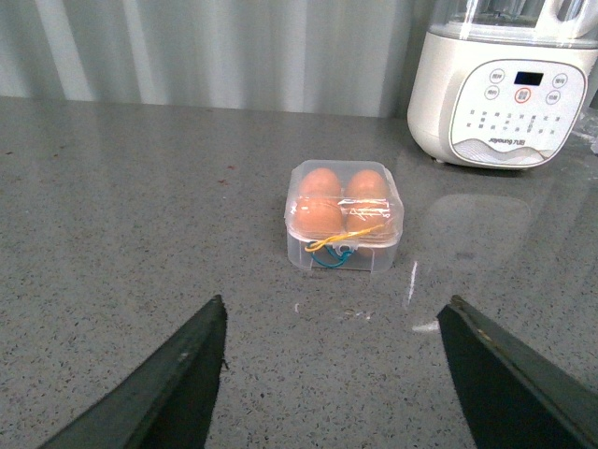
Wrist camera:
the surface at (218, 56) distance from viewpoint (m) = 0.702
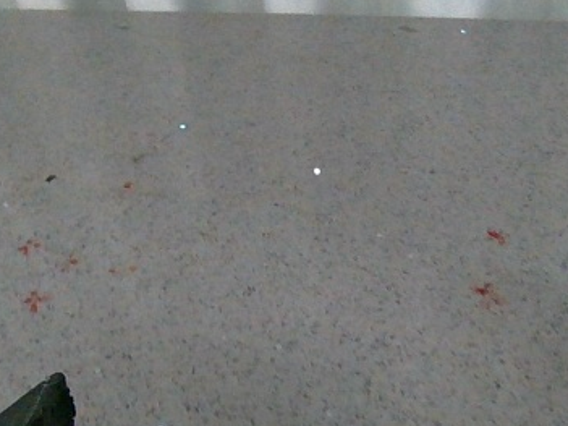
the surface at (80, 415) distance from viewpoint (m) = 0.307
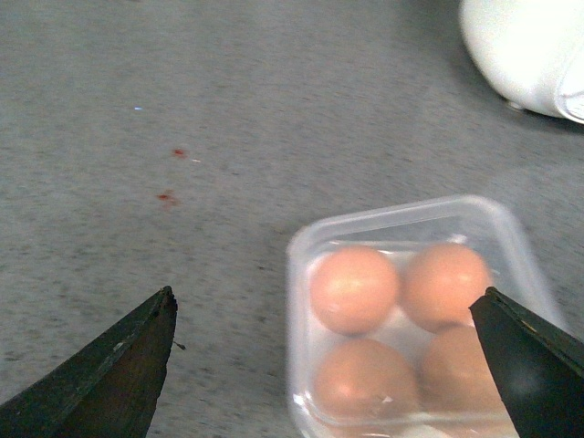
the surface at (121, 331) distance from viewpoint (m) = 0.079
